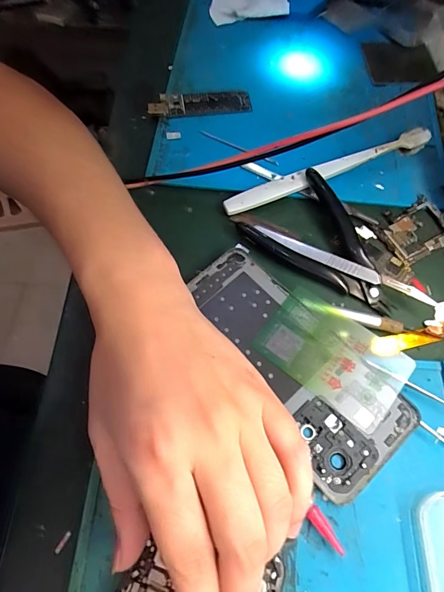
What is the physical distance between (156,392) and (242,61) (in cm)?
35.1

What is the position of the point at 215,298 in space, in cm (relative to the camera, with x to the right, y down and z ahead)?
(-0.5, 0.1, 24.1)

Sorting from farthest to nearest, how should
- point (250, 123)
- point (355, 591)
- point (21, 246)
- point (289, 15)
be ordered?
point (21, 246) → point (289, 15) → point (250, 123) → point (355, 591)

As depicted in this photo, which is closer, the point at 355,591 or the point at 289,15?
the point at 355,591

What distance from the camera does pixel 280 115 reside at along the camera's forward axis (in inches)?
13.41

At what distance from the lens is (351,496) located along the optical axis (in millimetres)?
193

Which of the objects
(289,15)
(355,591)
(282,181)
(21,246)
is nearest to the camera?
(355,591)

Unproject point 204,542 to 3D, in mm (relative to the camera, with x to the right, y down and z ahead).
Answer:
(-7, 97, 140)

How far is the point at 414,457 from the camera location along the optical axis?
0.673 ft

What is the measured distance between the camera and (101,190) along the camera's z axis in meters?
0.209

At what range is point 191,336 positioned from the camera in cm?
17.9

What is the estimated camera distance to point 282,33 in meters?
0.372

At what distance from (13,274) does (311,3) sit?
3.490 ft

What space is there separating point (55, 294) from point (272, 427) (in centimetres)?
110.6

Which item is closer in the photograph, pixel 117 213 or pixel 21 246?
pixel 117 213

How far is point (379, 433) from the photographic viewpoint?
203 mm

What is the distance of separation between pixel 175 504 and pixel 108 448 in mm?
49

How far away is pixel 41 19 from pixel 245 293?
0.891 m

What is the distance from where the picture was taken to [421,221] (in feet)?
0.902

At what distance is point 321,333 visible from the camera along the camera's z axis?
0.745ft

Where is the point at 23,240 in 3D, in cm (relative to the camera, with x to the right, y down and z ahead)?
(-61.3, -17.3, 110.7)

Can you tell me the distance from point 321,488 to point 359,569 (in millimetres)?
40

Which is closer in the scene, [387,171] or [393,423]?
[393,423]
